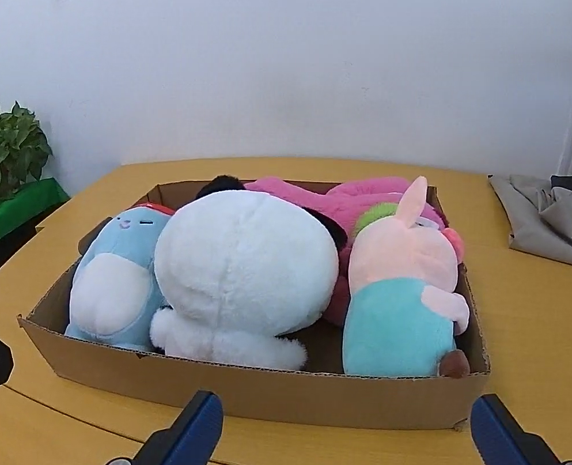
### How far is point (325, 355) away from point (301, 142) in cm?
66.4cm

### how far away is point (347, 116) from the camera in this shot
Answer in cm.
82.8cm

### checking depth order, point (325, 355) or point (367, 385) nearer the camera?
point (367, 385)

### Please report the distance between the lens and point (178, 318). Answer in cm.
27.4cm

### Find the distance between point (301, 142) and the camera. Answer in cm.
89.0cm

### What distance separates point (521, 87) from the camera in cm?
67.0cm

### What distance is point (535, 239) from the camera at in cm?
46.1cm

